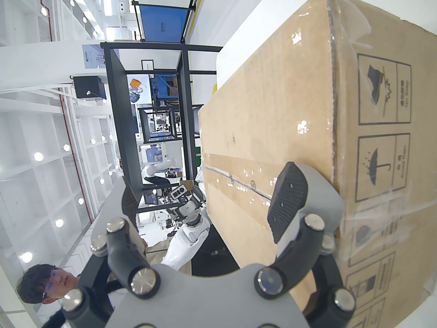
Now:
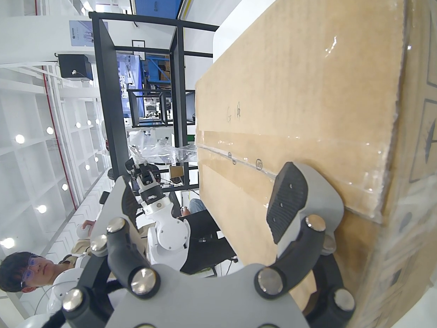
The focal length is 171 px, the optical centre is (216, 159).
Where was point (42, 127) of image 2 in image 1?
[59, 145]
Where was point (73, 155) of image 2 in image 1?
[88, 170]
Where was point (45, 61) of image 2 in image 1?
[61, 83]
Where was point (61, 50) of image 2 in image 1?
[76, 73]
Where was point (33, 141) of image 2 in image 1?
[51, 158]
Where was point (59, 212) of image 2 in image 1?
[76, 225]
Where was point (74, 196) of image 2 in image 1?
[90, 210]
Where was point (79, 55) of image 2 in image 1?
[93, 77]
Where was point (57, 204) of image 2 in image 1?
[73, 218]
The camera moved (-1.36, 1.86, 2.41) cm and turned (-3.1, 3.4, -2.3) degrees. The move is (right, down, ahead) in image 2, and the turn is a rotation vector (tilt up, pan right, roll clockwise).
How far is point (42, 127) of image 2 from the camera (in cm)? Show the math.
In image 1: (59, 145)
Lens distortion: too large to triangulate
Depth ≈ 371.4 cm
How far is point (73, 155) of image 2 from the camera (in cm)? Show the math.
In image 1: (88, 170)
Lens distortion: too large to triangulate
Depth ≈ 416.1 cm
